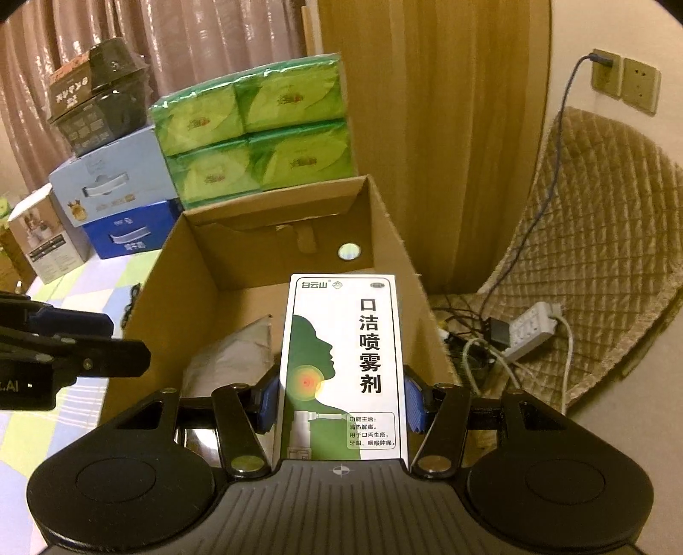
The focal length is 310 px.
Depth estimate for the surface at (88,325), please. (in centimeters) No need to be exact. 15
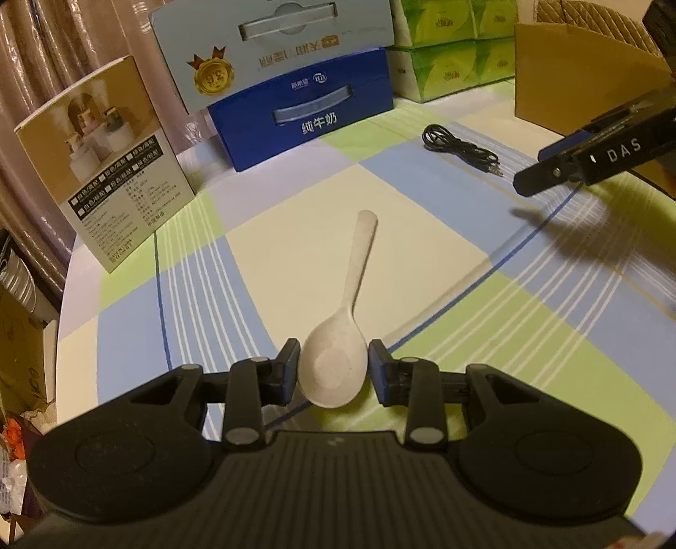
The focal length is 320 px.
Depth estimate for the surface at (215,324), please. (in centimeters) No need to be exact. 20
